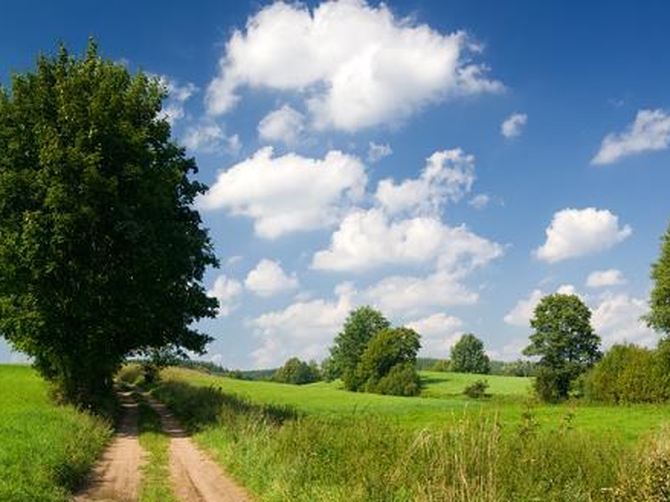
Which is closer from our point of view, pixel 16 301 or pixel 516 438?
pixel 516 438

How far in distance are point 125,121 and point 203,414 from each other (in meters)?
13.7

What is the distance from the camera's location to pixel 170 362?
40.1 metres

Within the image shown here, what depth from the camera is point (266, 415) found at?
27426 millimetres

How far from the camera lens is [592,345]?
66.8m

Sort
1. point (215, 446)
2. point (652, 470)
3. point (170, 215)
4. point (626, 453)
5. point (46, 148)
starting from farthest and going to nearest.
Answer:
point (170, 215), point (46, 148), point (215, 446), point (626, 453), point (652, 470)

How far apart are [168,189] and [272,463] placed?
1894 cm

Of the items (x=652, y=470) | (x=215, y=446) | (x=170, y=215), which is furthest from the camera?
(x=170, y=215)

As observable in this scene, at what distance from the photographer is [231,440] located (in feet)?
67.9

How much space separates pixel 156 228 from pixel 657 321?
3894cm

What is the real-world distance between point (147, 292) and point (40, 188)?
6.53m

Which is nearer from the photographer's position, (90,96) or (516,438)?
(516,438)

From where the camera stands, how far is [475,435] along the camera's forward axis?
40.8 ft

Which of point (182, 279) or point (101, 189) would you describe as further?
point (182, 279)

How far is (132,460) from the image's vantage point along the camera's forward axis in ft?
66.2

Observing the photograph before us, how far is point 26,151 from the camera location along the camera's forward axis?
29585mm

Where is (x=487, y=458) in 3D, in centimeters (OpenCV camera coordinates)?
(271, 369, 1138)

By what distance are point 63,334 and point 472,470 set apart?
23672 mm

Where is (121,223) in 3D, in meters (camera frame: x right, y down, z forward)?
(-9.43, -1.21, 29.22)

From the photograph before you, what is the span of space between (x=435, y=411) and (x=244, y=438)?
31.8 m

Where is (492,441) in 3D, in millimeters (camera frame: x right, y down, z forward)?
(2826, 3429, 11506)

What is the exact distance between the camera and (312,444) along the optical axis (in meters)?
16.2

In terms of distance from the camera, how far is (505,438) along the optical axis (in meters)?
13.2
